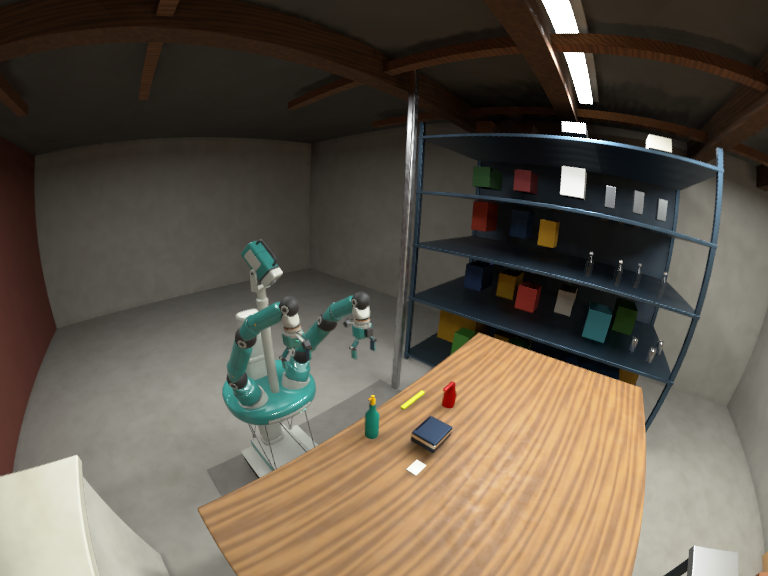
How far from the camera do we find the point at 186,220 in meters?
4.523

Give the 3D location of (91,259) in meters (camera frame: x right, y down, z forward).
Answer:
(-5.110, -0.498, 3.204)

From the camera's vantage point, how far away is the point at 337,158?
5640mm

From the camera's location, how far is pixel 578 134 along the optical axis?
1.809m

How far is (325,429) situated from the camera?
2175mm

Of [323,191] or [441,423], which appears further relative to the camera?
[323,191]

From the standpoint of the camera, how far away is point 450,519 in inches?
29.45

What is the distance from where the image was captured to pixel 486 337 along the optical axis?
2.081m

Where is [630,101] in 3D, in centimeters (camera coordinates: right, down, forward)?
(226.7, -171.5, 157.3)

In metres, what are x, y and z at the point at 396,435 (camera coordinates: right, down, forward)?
(0.055, 0.644, 1.155)

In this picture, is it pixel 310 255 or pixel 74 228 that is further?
pixel 310 255

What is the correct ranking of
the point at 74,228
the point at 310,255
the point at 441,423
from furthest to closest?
the point at 310,255, the point at 74,228, the point at 441,423

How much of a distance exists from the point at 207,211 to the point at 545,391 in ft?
19.397

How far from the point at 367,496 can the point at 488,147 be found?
300.9cm

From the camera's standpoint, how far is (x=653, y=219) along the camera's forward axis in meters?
2.244

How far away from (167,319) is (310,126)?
4058mm

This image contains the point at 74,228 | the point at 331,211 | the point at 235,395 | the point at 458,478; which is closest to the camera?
the point at 458,478

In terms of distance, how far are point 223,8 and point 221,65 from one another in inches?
42.35

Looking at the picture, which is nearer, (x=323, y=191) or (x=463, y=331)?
(x=463, y=331)

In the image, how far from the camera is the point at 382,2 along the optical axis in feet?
3.652

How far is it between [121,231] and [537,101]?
21.268 feet

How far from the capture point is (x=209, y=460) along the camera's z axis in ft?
5.417

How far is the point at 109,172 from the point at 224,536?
18.476 feet
